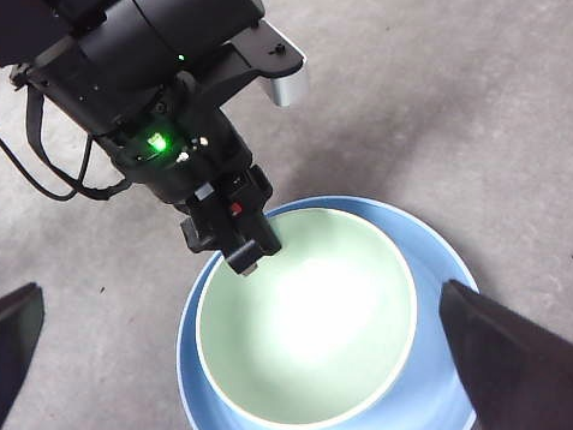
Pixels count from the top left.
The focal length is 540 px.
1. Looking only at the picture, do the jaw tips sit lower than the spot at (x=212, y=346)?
No.
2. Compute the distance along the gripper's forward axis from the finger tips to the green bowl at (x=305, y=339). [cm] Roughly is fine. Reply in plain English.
The green bowl: 19 centimeters.
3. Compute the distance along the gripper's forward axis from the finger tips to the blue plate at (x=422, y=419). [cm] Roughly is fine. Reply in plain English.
The blue plate: 14 centimeters.
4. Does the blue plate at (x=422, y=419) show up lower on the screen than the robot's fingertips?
Yes.
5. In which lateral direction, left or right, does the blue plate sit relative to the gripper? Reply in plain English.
Right, that's it.
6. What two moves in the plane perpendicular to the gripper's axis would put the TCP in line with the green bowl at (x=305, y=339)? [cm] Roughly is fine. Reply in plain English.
Move 4 centimeters to the right and 17 centimeters down.
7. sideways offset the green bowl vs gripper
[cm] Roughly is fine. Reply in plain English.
4 centimeters to the right, approximately.
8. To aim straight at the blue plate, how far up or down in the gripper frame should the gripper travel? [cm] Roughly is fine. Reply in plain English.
Move 18 centimeters down.
